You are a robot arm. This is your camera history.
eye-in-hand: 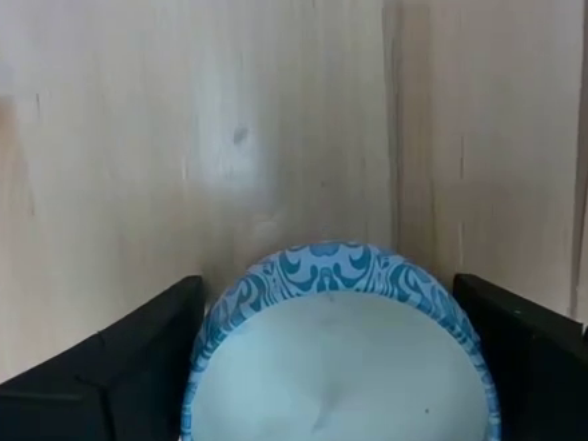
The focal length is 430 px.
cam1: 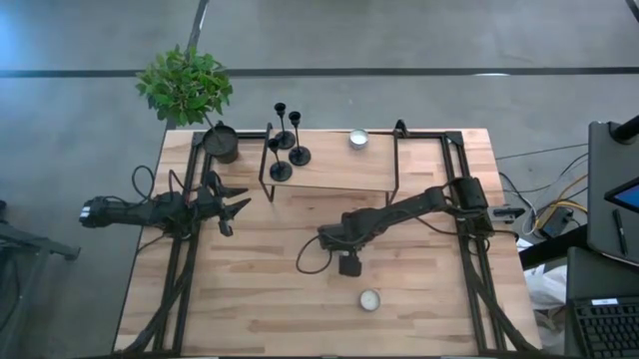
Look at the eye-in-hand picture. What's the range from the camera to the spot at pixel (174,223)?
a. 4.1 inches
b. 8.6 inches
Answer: a
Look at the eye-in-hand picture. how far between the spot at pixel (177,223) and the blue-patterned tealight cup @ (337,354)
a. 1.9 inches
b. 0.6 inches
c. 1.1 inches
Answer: a
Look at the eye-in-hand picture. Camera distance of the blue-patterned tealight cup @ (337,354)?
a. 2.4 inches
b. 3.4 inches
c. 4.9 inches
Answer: b
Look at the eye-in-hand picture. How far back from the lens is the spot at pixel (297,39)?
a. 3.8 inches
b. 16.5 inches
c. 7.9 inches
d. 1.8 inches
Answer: a
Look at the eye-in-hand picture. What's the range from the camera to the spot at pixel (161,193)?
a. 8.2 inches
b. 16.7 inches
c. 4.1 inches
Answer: c
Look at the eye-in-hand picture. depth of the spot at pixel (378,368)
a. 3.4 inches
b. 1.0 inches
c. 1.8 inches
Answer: a
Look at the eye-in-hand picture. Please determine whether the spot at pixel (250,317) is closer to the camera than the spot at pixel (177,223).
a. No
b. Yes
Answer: b
